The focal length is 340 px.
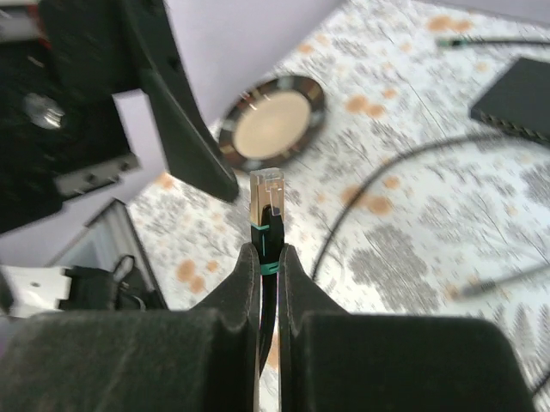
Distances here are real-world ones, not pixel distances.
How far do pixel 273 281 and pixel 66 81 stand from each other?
143 millimetres

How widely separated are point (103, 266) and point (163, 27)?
615 millimetres

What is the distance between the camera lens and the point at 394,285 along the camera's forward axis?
0.408 m

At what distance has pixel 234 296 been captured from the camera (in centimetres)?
8.8

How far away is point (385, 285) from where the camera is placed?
41.2 cm

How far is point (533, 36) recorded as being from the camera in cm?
48.2

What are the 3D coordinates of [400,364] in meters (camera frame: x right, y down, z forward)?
(0.012, 0.014, 0.031)

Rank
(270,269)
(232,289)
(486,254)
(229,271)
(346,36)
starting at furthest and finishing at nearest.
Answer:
(346,36) → (229,271) → (486,254) → (270,269) → (232,289)

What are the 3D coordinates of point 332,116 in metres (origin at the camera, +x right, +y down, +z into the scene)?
(0.099, -0.162, 0.585)

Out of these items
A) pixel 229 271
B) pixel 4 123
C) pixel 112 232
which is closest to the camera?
pixel 4 123

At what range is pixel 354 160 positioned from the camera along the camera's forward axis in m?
0.520

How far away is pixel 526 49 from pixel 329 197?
350mm

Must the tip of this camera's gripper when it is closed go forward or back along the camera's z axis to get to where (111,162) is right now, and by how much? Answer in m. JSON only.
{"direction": "forward", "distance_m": 0.051}

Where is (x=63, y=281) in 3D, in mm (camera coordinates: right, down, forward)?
(-281, 96, 443)

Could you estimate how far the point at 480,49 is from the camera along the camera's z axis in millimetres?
511

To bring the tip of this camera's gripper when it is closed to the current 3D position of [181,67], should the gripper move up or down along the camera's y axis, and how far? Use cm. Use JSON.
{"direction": "up", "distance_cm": 9.5}

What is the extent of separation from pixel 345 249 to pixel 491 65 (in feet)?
1.138

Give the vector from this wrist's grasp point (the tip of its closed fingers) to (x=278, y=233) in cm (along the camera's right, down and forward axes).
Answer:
(0.2, -1.0, -1.7)

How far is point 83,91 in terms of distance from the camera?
0.173m

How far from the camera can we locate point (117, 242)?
0.689 meters

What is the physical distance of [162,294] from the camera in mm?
569

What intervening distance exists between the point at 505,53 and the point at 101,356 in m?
0.627

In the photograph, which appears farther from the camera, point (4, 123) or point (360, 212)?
point (360, 212)

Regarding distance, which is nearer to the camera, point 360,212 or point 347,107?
point 360,212

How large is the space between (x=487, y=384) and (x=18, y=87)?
20.9cm

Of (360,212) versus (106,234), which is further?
(106,234)

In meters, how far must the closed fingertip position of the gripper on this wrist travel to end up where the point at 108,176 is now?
0.116
